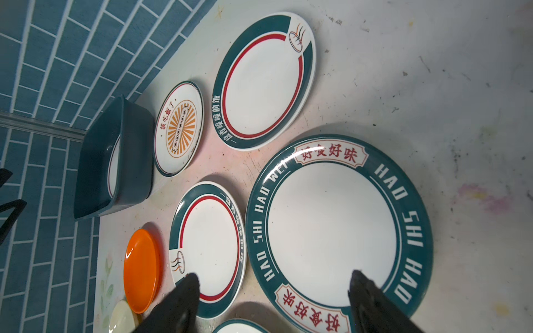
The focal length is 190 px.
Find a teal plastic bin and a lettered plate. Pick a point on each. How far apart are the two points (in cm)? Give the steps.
Teal plastic bin: at (126, 120), depth ≈ 40.0 cm
Lettered plate: at (337, 215), depth ≈ 19.2 cm
Offset in the image plane ≈ 40.4 cm
Depth offset = 40.0 - 19.2 = 20.8 cm
Straight-line distance = √(offset in the image plane² + depth offset²) = √(40.4² + 20.8²) = 45.4 cm
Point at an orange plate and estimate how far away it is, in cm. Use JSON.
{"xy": [141, 260], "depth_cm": 41.1}
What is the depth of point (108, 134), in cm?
57.7
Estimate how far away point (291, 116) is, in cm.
22.4
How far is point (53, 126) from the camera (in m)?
0.63
